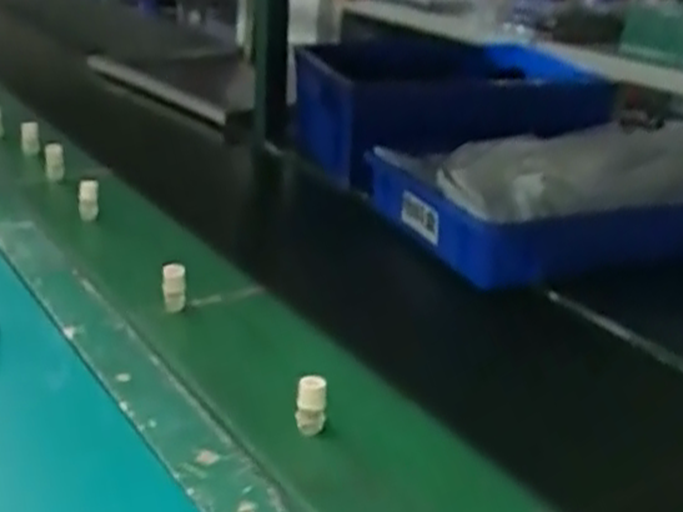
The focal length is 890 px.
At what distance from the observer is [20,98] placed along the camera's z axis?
1.385m

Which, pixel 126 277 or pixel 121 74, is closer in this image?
pixel 126 277

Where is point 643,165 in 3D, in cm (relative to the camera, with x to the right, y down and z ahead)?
(33.1, -9.9, 96.4)

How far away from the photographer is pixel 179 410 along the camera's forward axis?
66.8 cm

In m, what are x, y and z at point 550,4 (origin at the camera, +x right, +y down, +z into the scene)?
(0.597, -0.720, 2.529)

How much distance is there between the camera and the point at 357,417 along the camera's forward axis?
0.690 meters

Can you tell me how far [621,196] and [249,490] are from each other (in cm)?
55.3

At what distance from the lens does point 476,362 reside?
0.922m

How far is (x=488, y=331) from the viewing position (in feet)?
2.972

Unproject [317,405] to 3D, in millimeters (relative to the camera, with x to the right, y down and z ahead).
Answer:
(-17, 107, 641)

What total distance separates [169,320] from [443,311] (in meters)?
0.278

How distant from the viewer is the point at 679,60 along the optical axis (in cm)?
236.9

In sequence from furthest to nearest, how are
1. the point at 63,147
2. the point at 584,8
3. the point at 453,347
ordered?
the point at 584,8, the point at 63,147, the point at 453,347

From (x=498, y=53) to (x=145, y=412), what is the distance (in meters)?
0.786

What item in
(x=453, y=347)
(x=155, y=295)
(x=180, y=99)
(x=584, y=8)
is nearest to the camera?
(x=155, y=295)

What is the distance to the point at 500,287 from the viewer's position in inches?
34.83

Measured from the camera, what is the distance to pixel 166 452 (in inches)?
24.69

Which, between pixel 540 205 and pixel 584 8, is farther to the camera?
pixel 584 8

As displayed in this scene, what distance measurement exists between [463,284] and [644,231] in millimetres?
187

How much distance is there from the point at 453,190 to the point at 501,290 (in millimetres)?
111

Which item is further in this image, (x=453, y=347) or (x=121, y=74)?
(x=121, y=74)

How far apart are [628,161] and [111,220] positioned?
0.551 meters

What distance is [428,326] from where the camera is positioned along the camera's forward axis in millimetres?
918
